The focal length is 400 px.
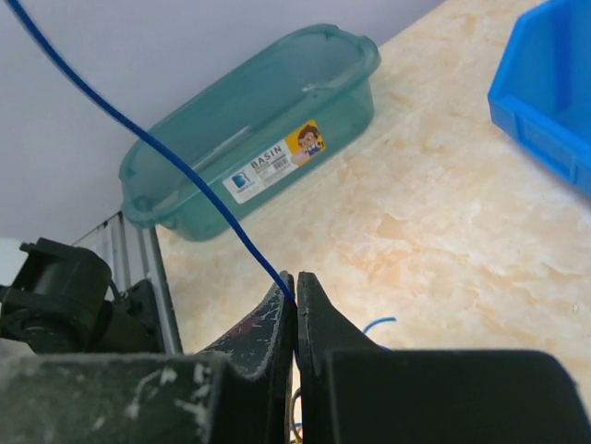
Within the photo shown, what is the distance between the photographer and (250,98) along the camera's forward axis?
24.72 inches

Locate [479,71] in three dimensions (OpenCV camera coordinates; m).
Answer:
(0.227, -0.184, 0.481)

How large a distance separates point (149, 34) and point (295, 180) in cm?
29.7

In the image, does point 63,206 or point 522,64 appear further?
point 63,206

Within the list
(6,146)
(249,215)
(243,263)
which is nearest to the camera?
(243,263)

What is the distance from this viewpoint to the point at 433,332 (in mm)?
302

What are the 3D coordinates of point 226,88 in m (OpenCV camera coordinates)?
(-0.105, -0.205, 0.619)

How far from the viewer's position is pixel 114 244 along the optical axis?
0.612 meters

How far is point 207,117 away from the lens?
624 millimetres

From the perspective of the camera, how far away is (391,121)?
0.498 m

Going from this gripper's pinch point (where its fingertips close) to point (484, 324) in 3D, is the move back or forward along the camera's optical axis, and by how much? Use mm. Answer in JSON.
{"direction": "forward", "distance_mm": 139}

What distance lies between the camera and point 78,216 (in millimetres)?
655

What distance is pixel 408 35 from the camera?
0.623 m

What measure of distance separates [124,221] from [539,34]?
0.599 meters

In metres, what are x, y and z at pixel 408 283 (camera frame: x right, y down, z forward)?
(0.098, 0.053, 0.340)

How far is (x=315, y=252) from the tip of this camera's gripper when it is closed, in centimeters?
26.6

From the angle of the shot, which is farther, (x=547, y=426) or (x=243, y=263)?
(x=243, y=263)

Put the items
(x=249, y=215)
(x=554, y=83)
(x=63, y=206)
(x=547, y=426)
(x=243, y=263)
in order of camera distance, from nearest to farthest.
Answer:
(x=547, y=426) → (x=554, y=83) → (x=243, y=263) → (x=249, y=215) → (x=63, y=206)

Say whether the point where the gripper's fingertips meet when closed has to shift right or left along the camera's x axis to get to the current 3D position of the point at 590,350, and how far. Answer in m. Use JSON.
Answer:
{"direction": "right", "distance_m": 0.188}

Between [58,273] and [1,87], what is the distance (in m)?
0.337

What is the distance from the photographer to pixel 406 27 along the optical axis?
69.0 cm

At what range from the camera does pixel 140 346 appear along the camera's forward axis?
410 millimetres

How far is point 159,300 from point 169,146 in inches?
10.09

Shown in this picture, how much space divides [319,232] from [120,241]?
340 millimetres

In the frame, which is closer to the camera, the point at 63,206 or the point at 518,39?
the point at 518,39

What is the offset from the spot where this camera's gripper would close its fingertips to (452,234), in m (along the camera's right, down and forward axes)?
(0.138, -0.010, 0.202)

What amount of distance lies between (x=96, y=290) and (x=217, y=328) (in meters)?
0.119
